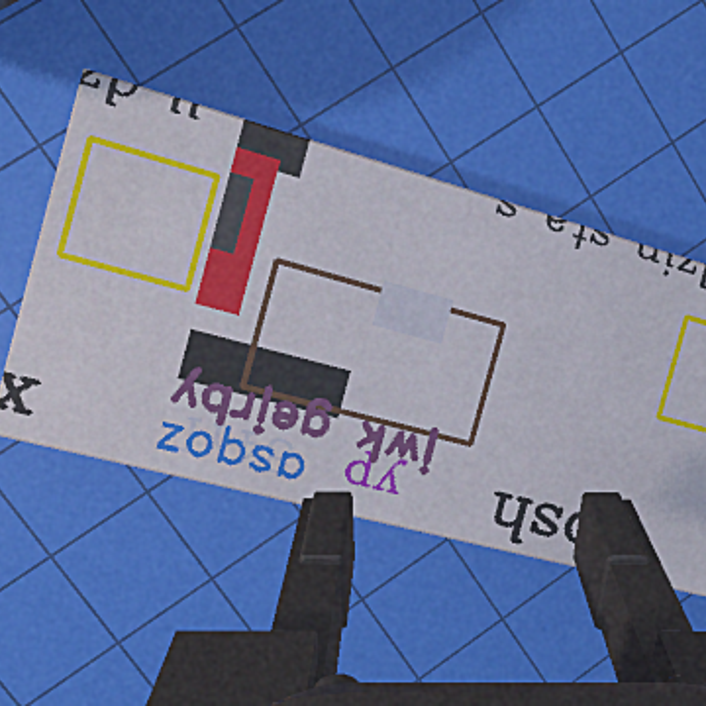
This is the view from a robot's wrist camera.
Q1. Say the move that gets the fingers lined up with the box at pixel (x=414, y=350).
A1. 9 millimetres left, 4 millimetres up

Q2. what's the forward distance to the box from the fingertips along the tool axis
[A] 67 millimetres
[B] 31 millimetres
A2. A

Q3. Approach-axis distance from fingertips to pixel (x=450, y=614), please.
[A] 108 millimetres
[B] 56 millimetres
A3. B

Q4. Based on the hand-eye camera, up or down to aim at pixel (x=450, y=614)?
[A] down
[B] up
A4. A

